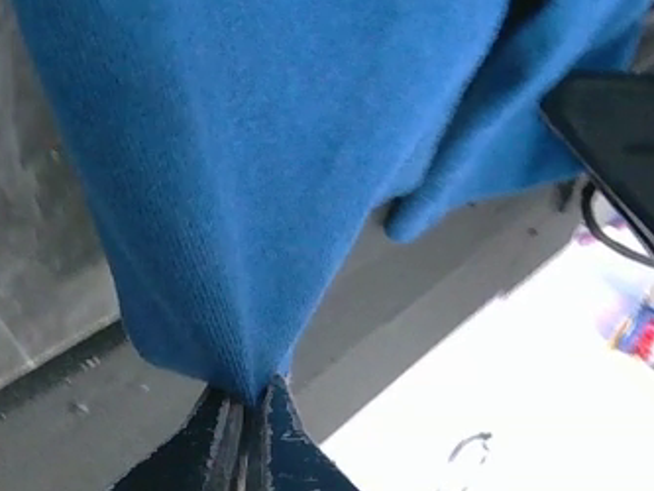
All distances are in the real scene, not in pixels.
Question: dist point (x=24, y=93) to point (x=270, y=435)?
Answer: A string stretched from point (x=24, y=93) to point (x=270, y=435) would measure 6.1 centimetres.

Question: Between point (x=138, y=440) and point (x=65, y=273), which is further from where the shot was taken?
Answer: Of point (x=65, y=273) and point (x=138, y=440), the one sitting further away is point (x=138, y=440).

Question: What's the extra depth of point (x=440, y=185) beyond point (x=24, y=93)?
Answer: With point (x=24, y=93) set to zero depth, point (x=440, y=185) sits at 10.1 centimetres.

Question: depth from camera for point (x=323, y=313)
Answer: The camera depth at point (x=323, y=313) is 22.4 centimetres.

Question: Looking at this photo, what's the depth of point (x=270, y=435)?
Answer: The camera sees point (x=270, y=435) at a depth of 10.4 centimetres.

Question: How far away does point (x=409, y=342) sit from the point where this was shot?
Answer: From the lens, point (x=409, y=342) is about 29.5 centimetres away.

